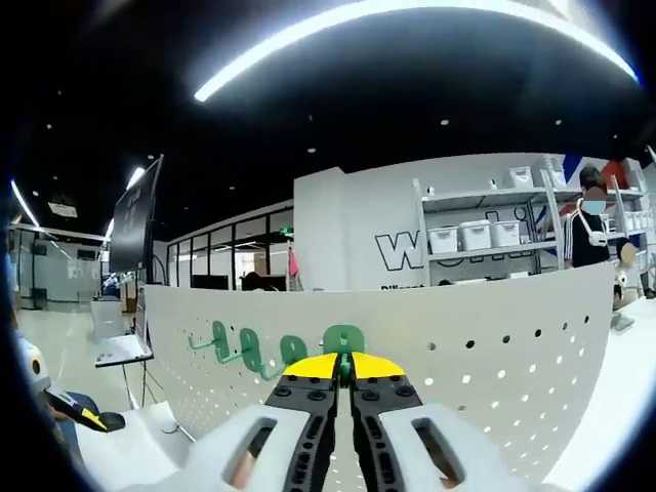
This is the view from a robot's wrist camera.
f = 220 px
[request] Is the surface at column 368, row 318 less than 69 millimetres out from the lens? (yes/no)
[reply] no
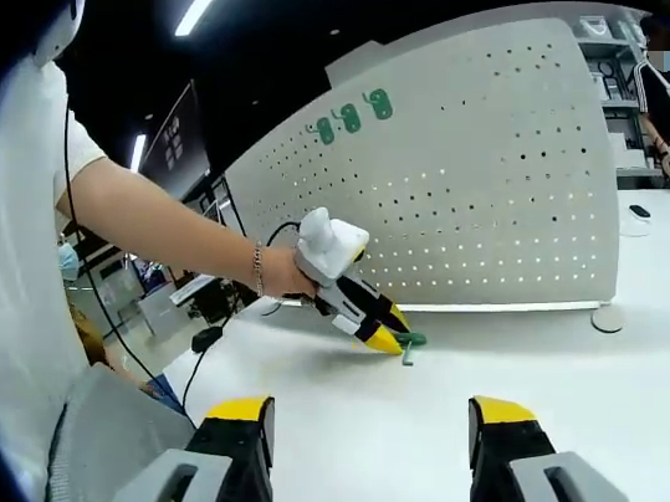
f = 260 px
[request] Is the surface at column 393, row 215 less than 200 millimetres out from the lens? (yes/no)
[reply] no
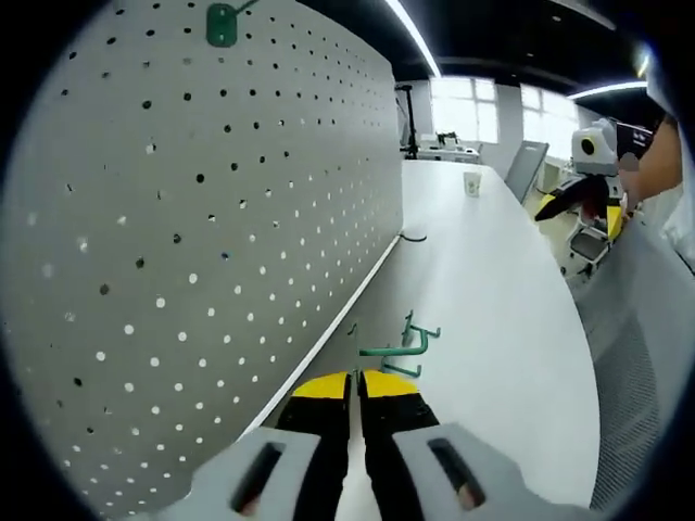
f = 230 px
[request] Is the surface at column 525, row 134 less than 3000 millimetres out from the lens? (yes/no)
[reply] no
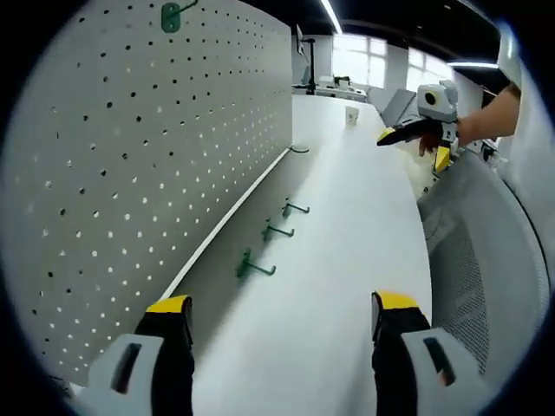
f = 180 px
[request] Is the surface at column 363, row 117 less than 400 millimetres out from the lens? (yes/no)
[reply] no
